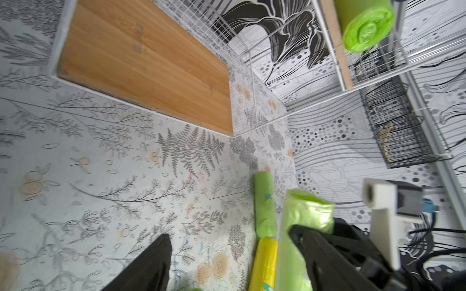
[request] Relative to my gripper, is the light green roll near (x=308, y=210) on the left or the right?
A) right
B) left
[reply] A)
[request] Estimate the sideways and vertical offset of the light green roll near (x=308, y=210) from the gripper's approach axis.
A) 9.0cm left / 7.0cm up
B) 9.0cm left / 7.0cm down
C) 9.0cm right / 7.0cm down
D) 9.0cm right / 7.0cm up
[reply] C)
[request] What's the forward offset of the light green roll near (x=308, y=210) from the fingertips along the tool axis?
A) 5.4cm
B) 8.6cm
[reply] B)
